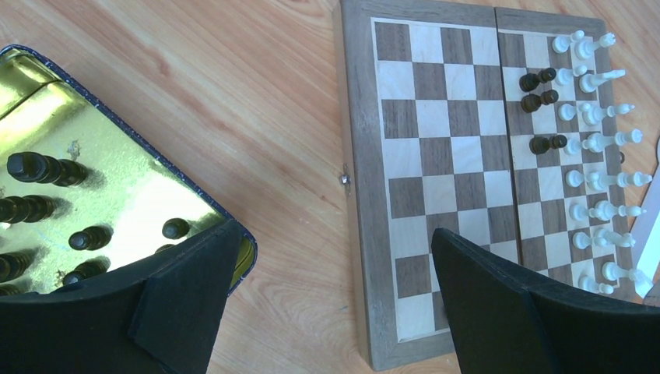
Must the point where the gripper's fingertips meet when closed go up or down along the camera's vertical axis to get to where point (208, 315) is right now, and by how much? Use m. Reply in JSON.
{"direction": "down", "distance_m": 0.025}

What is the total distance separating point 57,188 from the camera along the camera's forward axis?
0.692 feet

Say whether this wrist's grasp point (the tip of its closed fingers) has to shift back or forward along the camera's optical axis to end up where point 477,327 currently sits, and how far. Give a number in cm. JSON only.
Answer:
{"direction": "back", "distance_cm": 4.8}

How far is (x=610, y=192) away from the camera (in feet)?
1.092

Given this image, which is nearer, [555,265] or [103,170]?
[103,170]

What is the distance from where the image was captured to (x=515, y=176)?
29.5 centimetres

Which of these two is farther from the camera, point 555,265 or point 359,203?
point 555,265

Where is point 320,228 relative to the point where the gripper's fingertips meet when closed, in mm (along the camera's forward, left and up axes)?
(117, 11, -12)

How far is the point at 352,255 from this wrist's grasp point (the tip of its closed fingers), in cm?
12.2

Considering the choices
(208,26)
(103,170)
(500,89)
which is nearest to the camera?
(103,170)

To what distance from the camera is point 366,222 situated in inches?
9.91

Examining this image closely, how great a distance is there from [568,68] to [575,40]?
2.9 cm

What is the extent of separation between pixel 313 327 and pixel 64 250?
0.177 m

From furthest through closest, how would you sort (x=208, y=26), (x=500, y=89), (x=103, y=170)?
1. (x=500, y=89)
2. (x=208, y=26)
3. (x=103, y=170)

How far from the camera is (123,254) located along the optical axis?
0.221 meters

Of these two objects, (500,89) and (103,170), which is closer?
(103,170)

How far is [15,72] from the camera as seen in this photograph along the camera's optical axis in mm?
186

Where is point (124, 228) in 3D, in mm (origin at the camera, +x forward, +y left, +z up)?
(222, 141, -25)

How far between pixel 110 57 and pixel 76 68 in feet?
0.071

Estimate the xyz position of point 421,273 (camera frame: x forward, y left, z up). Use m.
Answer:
(0.263, -0.067, -0.065)

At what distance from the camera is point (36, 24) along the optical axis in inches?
8.44

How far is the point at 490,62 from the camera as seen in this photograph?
11.48 inches

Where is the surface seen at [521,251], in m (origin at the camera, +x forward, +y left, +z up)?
(0.295, -0.164, -0.054)

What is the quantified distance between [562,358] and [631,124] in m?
0.451

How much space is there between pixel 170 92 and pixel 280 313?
7.09 inches

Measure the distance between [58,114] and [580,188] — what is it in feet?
1.404

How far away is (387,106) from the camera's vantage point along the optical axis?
261mm
